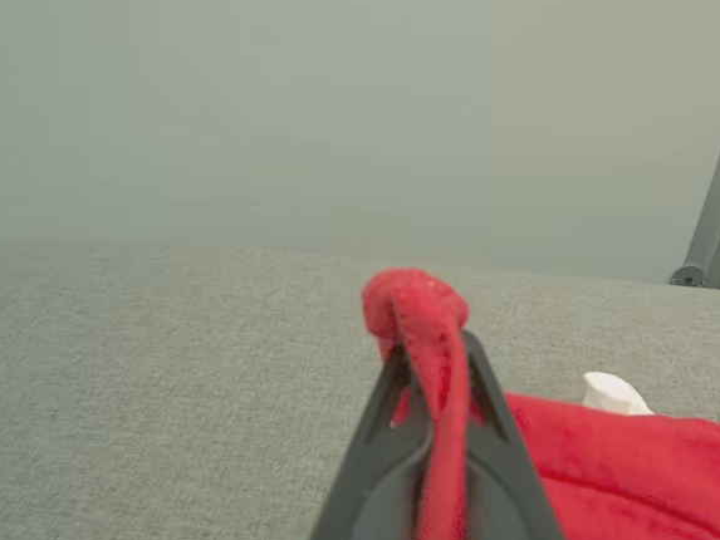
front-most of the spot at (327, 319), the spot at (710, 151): the spot at (327, 319)
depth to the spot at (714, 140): 59.0 centimeters
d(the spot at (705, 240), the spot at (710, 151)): 10.2 centimeters
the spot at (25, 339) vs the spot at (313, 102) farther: the spot at (313, 102)
